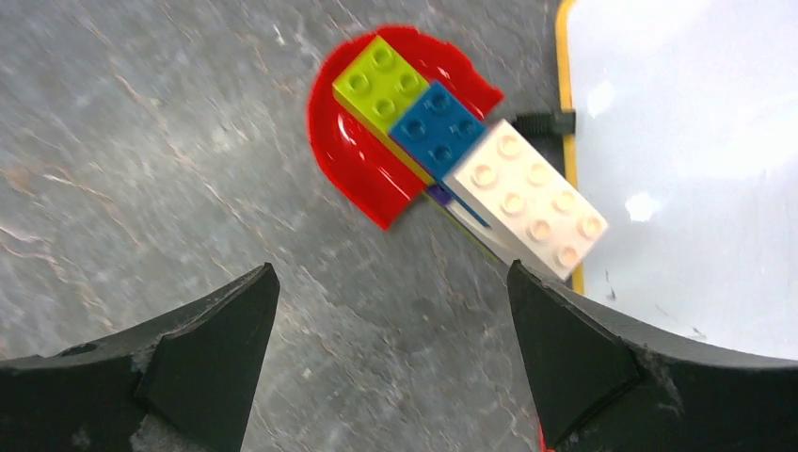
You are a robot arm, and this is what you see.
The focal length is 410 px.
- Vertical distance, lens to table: 232 millimeters
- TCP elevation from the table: 85 millimeters
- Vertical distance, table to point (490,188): 76 millimeters
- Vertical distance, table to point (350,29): 0 millimeters
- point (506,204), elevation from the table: 78 millimeters
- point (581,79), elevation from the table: 25 millimeters
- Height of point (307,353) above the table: 0 millimeters
